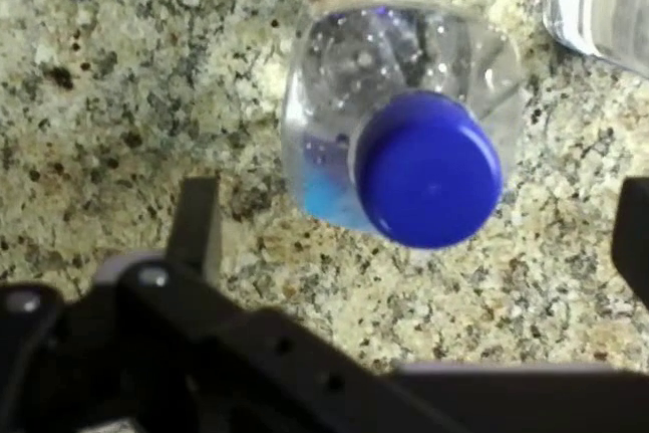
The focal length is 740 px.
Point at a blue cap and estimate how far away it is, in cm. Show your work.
Location: (425, 161)
Opposite edges: (377, 112), (471, 234)
Size in pixels = sqrt((471 - 377)^2 + (234 - 112)^2) = 154 px
True size ≈ 3.2 cm
Depth = focal length * true size / size in pixels = 740 * 3.2 / 154 = 15.4 cm
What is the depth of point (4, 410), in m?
0.086
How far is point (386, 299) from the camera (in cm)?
35.3
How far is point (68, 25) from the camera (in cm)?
32.5
